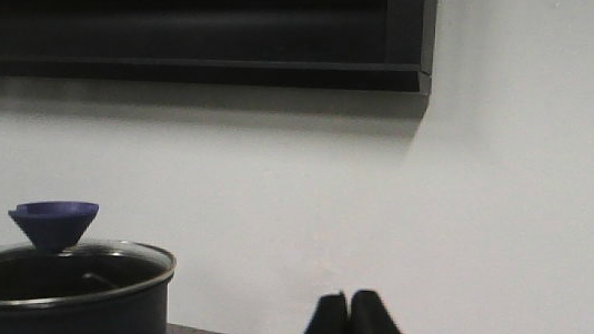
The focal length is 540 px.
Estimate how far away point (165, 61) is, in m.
0.590
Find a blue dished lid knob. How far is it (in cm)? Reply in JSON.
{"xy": [53, 224], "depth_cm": 38.8}
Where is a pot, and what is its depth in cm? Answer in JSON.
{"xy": [80, 307], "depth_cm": 34.0}
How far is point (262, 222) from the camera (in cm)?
64.9
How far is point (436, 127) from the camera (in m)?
0.572
